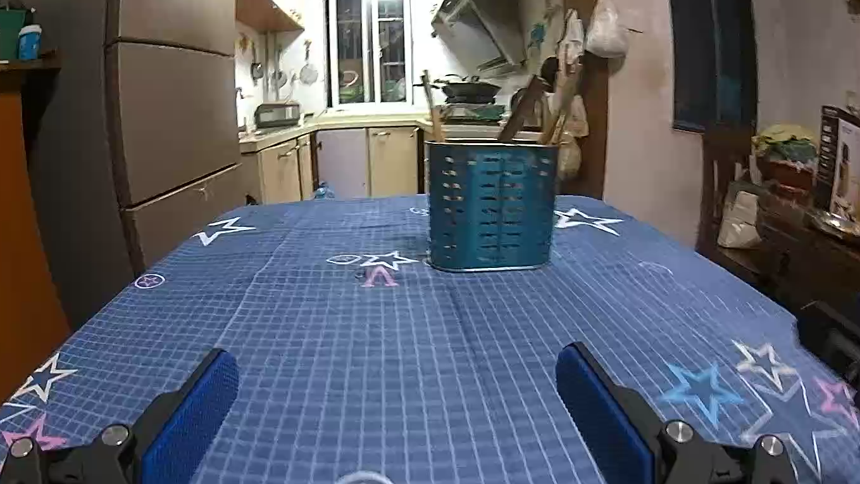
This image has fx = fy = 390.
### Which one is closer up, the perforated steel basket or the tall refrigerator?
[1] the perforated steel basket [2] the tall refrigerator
1

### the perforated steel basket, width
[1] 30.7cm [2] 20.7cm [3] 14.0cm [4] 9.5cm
3

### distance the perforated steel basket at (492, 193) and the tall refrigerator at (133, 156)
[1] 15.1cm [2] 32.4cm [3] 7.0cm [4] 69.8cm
4

